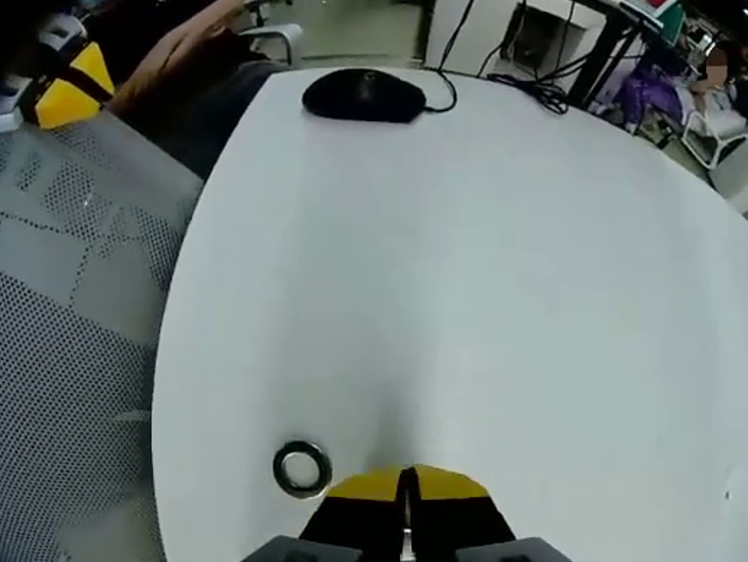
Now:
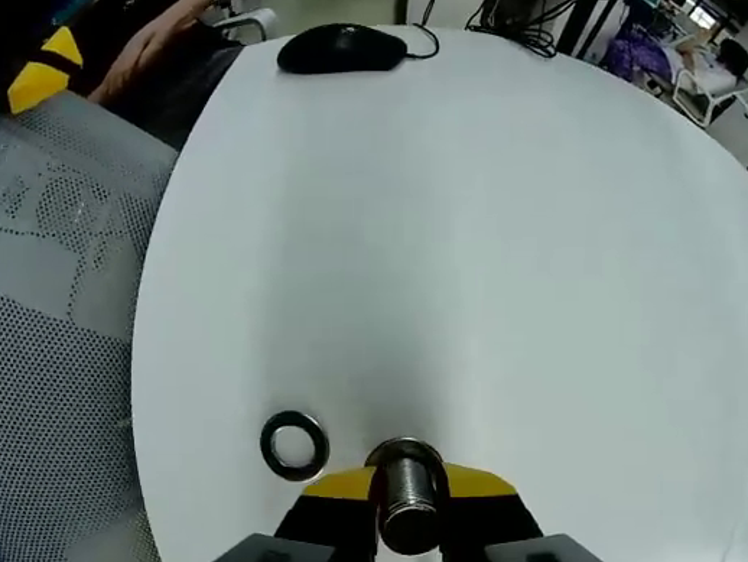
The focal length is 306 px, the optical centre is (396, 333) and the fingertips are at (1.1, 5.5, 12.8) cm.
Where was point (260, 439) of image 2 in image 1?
[272, 462]
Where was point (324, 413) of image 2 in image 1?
[327, 441]
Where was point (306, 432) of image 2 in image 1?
[312, 458]
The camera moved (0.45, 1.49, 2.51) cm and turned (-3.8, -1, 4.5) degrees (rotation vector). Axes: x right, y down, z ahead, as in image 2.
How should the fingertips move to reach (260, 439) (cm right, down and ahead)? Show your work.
Match in image 1: (272, 462)
Lens distortion: noticeable, but triangulation still works here
Without the rotation = (272, 462) rotated by (3.8, 1, -4.5) degrees = (291, 447)
Parallax in x = 291 - 260 = 31 px
Pixels from centre = 291 - 396 = -105 px
Depth = (focal length · move right - pixels from centre · move ahead) / parallax = (306 · 0.45 - (-105) · 2.51) / 31 = (137.7 - (-263.55)) / 31 = 401.25 / 31 = 12.9 cm
Right of the camera ≈ -6.5 cm
Down from the camera ≈ 5.1 cm
From the fingertips = (right, down, depth) - fingertips = (-6.5, 5.1, 12.9) - (1.1, 5.5, 12.8) = (-7.6, -0.4, 0.1) cm
Between the fingers? no
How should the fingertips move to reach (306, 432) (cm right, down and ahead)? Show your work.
Match in image 1: (312, 458)
Lens distortion: small
Without the rotation = (312, 458) rotated by (3.8, 1, -4.5) degrees = (329, 440)
Parallax in x = 329 - 306 = 23 px
Pixels from centre = 329 - 396 = -67 px
Depth = (focal length · move right - pixels from centre · move ahead) / parallax = (306 · 0.45 - (-67) · 2.51) / 23 = (137.7 - (-168.17)) / 23 = 305.87 / 23 = 13.3 cm
Right of the camera ≈ -4.2 cm
Down from the camera ≈ 4.6 cm
From the fingertips = (right, down, depth) - fingertips = (-4.2, 4.6, 13.3) - (1.1, 5.5, 12.8) = (-5.3, -0.9, 0.5) cm
Between the fingers? no
